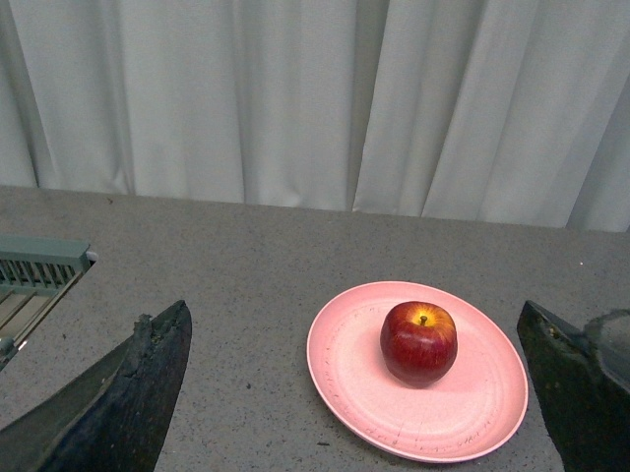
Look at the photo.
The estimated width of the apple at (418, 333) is 7.4 cm.
